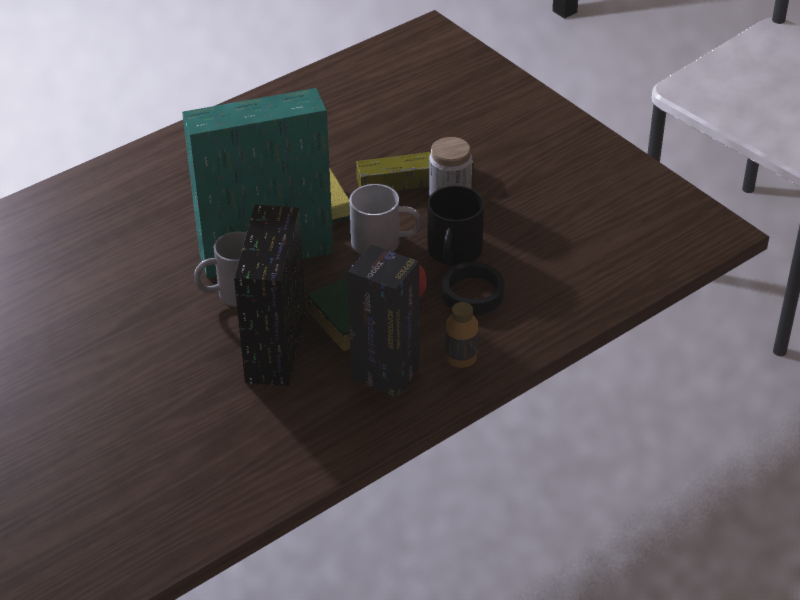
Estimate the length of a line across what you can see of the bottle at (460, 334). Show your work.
Actual size ~ 4.5 cm
Edge pixels: (446, 334), (477, 335)
Size in the image = sqrt((477 - 446)**2 + (335 - 334)**2) = 31 px
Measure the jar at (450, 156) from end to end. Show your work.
Actual size ~ 7.9 cm
Edge pixels: (450, 137), (450, 185)
Size in the image = 185 - 137 = 48 px
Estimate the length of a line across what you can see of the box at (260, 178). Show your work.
Actual size ~ 21.0 cm
Edge pixels: (191, 187), (329, 171)
Size in the image = sqrt((329 - 191)**2 + (187 - 171)**2) = 139 px
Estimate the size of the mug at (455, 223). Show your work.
Actual size ~ 12.5 cm
Edge pixels: (454, 265), (456, 186)
Size in the image = sqrt((456 - 454)**2 + (265 - 186)**2) = 79 px
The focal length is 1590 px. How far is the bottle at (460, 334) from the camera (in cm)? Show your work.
Depth = focal length * actual size / size in the image = 1590 * 4.5 / 31 = 230.8 cm
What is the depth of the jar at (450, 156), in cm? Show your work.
Depth = focal length * actual size / size in the image = 1590 * 7.9 / 48 = 261.7 cm
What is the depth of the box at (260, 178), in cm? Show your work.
Depth = focal length * actual size / size in the image = 1590 * 21.0 / 139 = 240.2 cm
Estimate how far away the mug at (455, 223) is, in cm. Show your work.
Depth = focal length * actual size / size in the image = 1590 * 12.5 / 79 = 251.6 cm
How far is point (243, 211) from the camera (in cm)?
241.7
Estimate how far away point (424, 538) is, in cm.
295.3
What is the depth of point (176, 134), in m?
2.760
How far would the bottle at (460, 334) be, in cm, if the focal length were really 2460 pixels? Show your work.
Depth = focal length * actual size / size in the image = 2460 * 4.5 / 31 = 357.1 cm
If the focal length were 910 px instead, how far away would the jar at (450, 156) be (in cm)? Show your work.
Depth = focal length * actual size / size in the image = 910 * 7.9 / 48 = 149.8 cm
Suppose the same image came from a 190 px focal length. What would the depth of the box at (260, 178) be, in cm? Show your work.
Depth = focal length * actual size / size in the image = 190 * 21.0 / 139 = 28.7 cm
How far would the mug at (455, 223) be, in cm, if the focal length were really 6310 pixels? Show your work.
Depth = focal length * actual size / size in the image = 6310 * 12.5 / 79 = 998.4 cm
